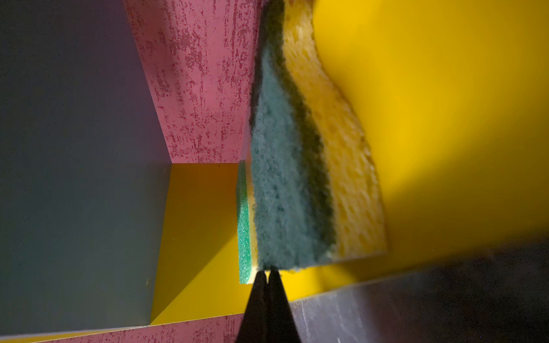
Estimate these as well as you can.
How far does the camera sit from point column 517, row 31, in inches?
Roughly 1.3 in from the viewpoint.
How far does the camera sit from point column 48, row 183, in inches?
Roughly 3.8 in from the viewpoint.
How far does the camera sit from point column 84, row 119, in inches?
Roughly 4.9 in from the viewpoint.
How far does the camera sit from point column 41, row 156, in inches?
Roughly 3.6 in from the viewpoint.
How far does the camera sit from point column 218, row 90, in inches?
Roughly 17.1 in from the viewpoint.
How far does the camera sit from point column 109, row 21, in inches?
Roughly 5.9 in from the viewpoint.
